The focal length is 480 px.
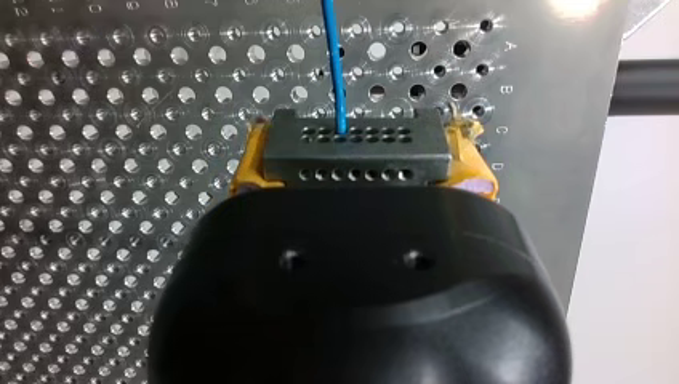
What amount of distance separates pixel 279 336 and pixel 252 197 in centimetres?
3.3

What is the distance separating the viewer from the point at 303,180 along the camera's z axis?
127 millimetres

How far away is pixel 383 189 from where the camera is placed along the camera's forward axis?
3.67 inches

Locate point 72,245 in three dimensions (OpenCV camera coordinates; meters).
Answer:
(-0.169, 0.031, 0.307)

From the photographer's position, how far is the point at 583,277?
32.1 centimetres

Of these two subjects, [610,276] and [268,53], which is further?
[610,276]

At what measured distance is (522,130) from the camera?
0.24 metres

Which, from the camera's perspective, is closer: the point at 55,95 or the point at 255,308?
the point at 255,308

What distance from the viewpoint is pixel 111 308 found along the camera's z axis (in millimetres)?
328

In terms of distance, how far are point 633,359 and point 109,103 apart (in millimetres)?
389

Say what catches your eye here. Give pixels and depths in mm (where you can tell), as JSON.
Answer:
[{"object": "connector", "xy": [357, 144], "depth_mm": 126}, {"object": "cable", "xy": [335, 66]}]

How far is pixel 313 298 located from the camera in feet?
0.23

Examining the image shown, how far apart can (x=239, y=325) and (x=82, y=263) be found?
0.29m

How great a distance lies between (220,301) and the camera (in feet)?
0.24

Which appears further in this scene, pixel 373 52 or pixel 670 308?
pixel 670 308

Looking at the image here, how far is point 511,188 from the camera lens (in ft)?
0.85

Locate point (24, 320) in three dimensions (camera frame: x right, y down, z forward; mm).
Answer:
(-222, 88, 340)

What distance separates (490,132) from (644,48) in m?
0.10
